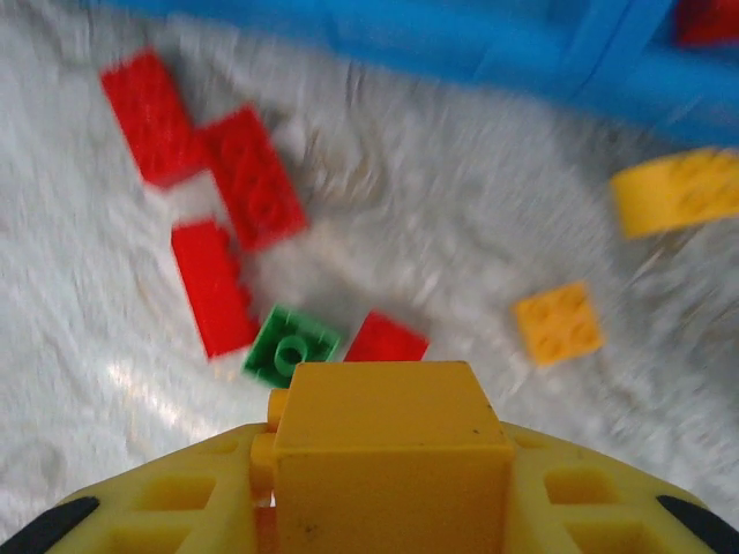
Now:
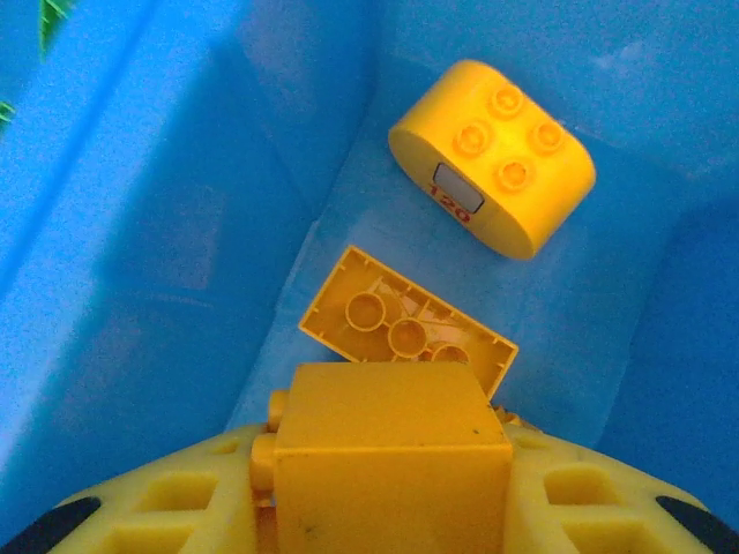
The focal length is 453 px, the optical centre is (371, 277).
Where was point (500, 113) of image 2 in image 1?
out of view
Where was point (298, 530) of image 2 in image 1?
moved
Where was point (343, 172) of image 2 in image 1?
out of view
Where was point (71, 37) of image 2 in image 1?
out of view
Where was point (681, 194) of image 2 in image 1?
out of view
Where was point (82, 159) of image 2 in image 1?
out of view
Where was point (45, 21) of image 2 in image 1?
out of view
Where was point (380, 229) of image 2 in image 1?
out of view
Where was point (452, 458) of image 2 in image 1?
moved
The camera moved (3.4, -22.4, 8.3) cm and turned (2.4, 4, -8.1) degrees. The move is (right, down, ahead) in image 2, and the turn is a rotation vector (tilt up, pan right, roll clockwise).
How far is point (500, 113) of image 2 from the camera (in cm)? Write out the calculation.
Match in image 1: out of view, so can't triangulate
Depth ≈ 13.2 cm
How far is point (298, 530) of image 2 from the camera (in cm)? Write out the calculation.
Match in image 1: it moved, so can't triangulate
Depth ≈ 7.3 cm
